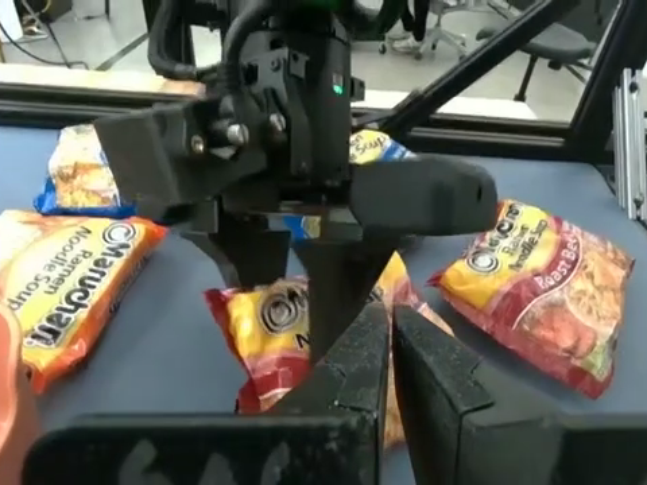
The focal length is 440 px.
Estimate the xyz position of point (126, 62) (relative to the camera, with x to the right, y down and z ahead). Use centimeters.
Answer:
(-131.8, -120.4, 299.8)

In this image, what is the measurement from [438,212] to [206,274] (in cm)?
20.8

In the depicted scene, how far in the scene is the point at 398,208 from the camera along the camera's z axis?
0.151 metres

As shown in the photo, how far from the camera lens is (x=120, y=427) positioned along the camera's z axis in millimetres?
36

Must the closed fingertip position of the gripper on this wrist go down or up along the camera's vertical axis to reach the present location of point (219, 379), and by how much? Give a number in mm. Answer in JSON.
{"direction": "down", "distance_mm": 56}

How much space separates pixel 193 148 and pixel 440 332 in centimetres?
9.6

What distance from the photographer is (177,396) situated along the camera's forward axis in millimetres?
236

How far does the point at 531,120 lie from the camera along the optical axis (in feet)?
1.693

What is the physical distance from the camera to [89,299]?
0.835 feet

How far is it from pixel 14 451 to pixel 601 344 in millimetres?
285

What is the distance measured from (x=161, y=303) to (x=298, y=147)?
0.544ft

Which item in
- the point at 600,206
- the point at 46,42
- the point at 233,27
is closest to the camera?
the point at 233,27

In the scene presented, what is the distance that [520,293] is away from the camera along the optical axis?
0.261m

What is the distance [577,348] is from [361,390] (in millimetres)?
225

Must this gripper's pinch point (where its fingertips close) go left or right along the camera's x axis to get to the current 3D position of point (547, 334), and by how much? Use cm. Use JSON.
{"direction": "right", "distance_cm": 11.4}

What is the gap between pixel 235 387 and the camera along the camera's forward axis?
241mm

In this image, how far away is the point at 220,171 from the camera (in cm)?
14.9

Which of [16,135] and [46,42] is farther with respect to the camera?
[46,42]

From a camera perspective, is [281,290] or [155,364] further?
[155,364]

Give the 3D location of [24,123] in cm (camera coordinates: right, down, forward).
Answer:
(-30.5, -12.2, 46.3)

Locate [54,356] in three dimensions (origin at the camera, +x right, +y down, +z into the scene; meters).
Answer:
(-0.137, 0.058, 0.229)

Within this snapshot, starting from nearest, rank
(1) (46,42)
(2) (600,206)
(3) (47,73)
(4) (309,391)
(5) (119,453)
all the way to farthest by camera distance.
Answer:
(5) (119,453) < (4) (309,391) < (2) (600,206) < (3) (47,73) < (1) (46,42)

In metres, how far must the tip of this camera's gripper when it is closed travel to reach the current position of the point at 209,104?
0.091

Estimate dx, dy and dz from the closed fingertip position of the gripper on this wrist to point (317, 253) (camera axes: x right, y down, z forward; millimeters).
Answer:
(-19, -15, 70)

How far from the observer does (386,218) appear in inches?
6.09

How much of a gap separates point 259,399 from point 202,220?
8.9cm

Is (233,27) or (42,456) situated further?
(233,27)
